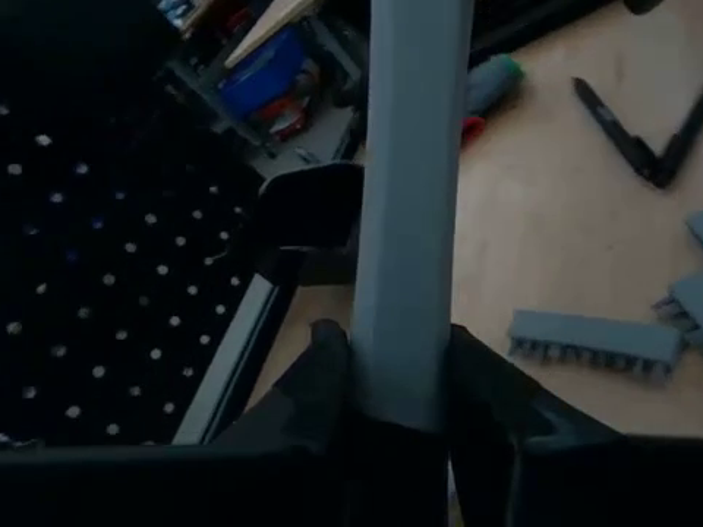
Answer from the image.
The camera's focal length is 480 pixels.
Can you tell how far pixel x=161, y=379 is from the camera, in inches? I'd say 15.4 inches.
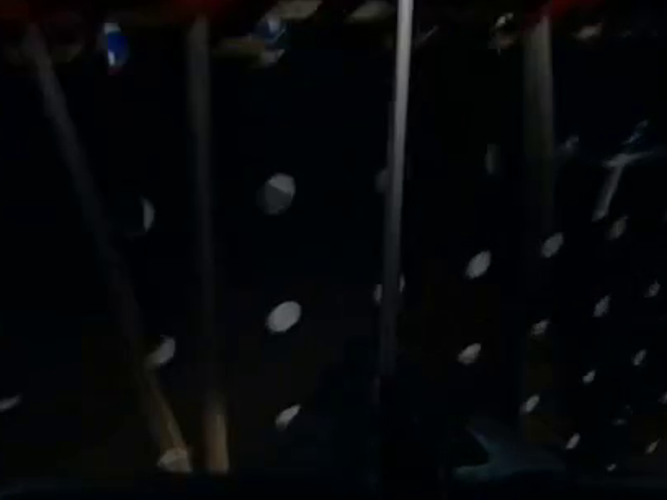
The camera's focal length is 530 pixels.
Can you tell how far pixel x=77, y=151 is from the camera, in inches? I'd say 3.9 inches.
